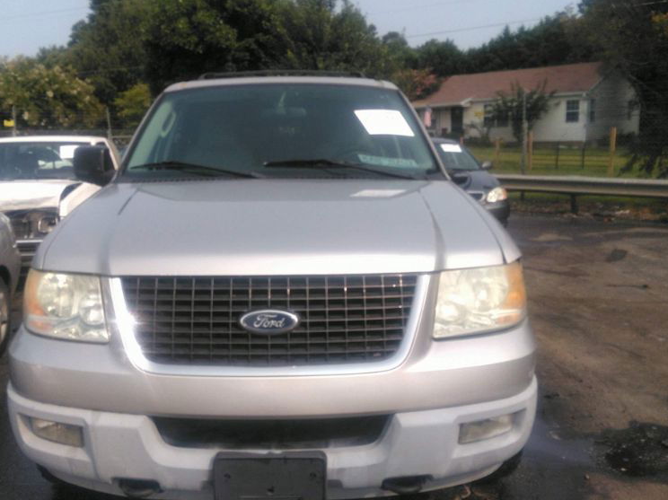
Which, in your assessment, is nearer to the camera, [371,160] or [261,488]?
[261,488]

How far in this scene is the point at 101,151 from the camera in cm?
403

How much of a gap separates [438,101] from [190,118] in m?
47.7

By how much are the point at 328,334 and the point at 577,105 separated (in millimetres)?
42894

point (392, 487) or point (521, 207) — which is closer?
point (392, 487)

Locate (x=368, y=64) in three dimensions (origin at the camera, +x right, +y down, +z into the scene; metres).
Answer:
(0.95, -5.16, 20.43)

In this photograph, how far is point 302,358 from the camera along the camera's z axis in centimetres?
243

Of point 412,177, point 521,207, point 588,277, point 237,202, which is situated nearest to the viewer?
point 237,202

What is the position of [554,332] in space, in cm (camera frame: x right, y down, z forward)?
(173, 65, 588)

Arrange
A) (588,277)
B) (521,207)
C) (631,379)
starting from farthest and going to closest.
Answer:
1. (521,207)
2. (588,277)
3. (631,379)

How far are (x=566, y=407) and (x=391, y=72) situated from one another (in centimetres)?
1810

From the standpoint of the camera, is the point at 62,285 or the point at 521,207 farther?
the point at 521,207

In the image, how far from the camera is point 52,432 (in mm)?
2518

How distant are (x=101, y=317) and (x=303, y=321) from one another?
2.31ft

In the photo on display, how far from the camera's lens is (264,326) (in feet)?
7.84

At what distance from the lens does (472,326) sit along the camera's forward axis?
2.62m

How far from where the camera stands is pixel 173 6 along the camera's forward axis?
77.0 feet

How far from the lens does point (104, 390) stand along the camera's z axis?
2378 mm

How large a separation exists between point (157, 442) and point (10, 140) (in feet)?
24.3

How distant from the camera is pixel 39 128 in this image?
2764 centimetres

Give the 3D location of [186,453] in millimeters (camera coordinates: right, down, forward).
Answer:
(-490, 675, 2397)

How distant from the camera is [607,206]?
14.0 m

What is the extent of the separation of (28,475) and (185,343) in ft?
5.04
